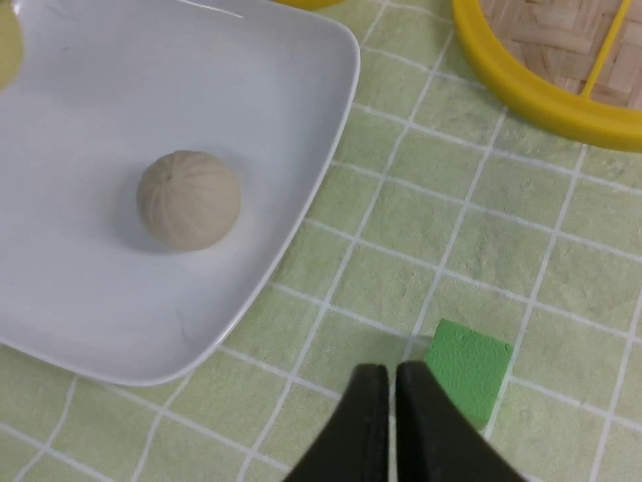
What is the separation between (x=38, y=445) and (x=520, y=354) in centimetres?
23.8

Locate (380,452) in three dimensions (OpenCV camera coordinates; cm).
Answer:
(0.8, 3.0, 8.5)

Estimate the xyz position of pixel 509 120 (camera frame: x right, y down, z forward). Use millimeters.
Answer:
(108, -69, 343)

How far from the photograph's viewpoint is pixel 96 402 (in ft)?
1.01

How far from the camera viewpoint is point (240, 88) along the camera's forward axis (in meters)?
0.37

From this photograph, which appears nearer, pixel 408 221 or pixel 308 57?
pixel 408 221

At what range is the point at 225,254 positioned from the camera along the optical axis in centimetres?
33.0

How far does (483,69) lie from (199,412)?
9.61 inches

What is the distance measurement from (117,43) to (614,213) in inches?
12.51

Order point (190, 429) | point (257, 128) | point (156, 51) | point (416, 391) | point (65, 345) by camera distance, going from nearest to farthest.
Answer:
point (416, 391), point (190, 429), point (65, 345), point (257, 128), point (156, 51)

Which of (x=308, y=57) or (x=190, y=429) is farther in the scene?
(x=308, y=57)

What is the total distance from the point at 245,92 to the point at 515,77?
0.521 feet

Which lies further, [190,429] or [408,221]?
[408,221]

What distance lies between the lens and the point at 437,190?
331mm

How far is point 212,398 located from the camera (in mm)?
301

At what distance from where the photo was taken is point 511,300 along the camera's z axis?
0.30m

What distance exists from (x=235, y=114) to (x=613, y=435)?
0.27 m

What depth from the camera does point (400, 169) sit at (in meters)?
0.34

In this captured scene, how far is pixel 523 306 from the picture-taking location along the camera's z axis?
0.975 feet

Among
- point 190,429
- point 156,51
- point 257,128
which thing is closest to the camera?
point 190,429

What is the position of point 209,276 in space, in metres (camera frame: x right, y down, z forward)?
(-0.059, 0.019, 0.326)

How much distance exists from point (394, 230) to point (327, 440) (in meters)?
0.24

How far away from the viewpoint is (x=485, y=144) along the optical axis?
1.111 ft
